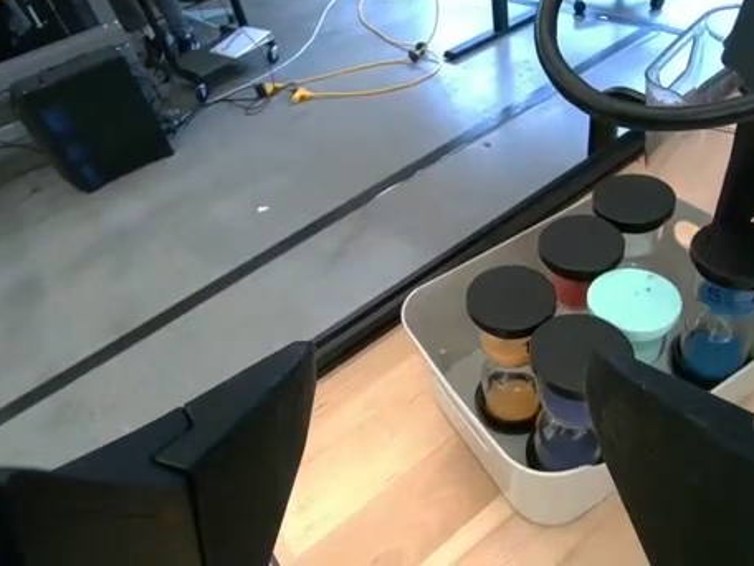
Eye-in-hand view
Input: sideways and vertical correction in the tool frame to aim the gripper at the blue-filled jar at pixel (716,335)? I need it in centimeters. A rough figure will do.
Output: In the gripper's frame, pointing the fingers straight at the blue-filled jar at pixel (716,335) calls for a shift of 17cm right and 8cm down.
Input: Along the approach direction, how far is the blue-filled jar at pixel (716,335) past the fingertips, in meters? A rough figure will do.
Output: Estimated 0.18m.
